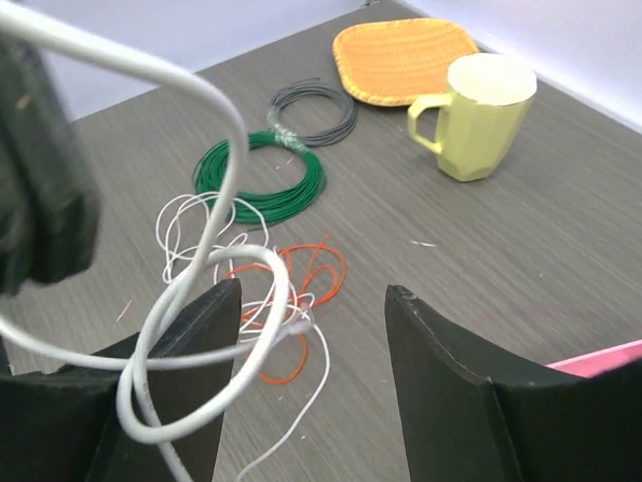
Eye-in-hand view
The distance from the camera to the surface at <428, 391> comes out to 92 mm.
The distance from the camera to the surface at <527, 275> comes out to 396 mm.
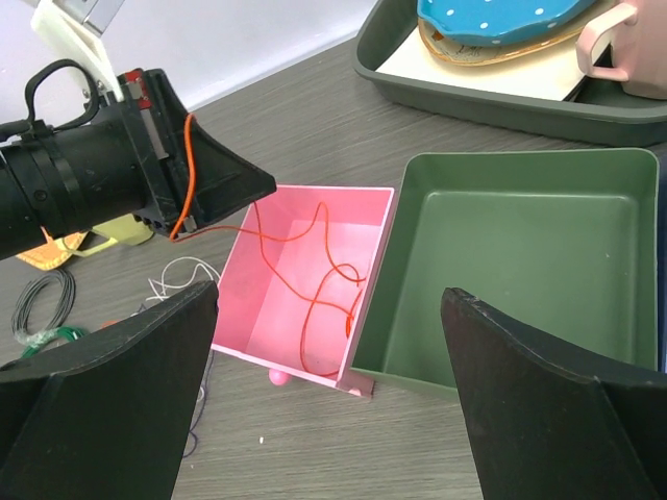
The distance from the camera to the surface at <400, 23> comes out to 491 mm.
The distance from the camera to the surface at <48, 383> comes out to 64 mm.
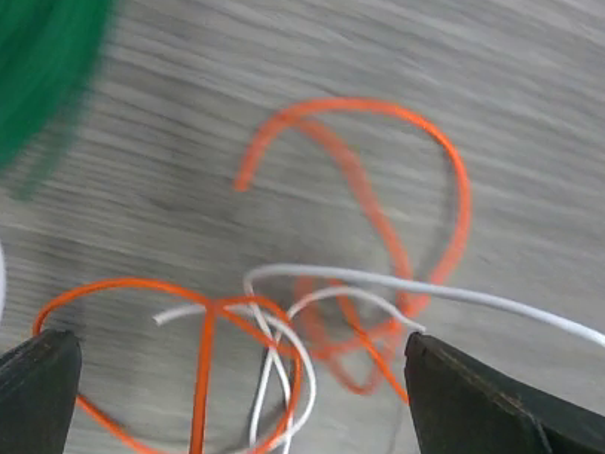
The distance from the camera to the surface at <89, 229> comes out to 144 mm.
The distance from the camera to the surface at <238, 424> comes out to 166 mm.
